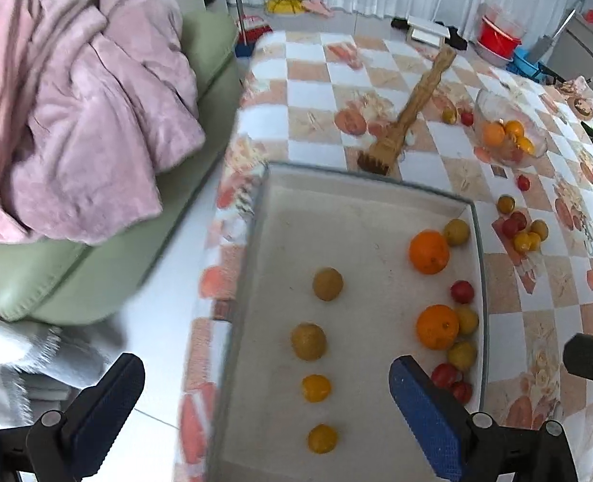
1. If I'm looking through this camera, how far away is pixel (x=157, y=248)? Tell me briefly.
Pixel (x=157, y=248) lies at roughly 69.9 centimetres from the camera.
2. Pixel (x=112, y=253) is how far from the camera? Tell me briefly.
The camera sees pixel (x=112, y=253) at a depth of 54.8 centimetres.
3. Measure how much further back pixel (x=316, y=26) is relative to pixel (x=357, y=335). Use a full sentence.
How much farther pixel (x=316, y=26) is than pixel (x=357, y=335) from the camera: 149.2 centimetres.
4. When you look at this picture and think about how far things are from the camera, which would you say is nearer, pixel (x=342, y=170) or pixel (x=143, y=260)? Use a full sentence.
Comparing how far pixel (x=342, y=170) and pixel (x=143, y=260) are from the camera, the nearer is pixel (x=342, y=170).
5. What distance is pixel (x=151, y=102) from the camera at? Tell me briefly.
The camera's distance to pixel (x=151, y=102) comes out to 43.8 centimetres.
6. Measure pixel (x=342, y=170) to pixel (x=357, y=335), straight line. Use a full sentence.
The vector from pixel (x=342, y=170) to pixel (x=357, y=335) has a length of 14.3 centimetres.
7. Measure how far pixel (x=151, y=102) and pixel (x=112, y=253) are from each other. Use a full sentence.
The direct distance between pixel (x=151, y=102) and pixel (x=112, y=253) works out to 33.1 centimetres.
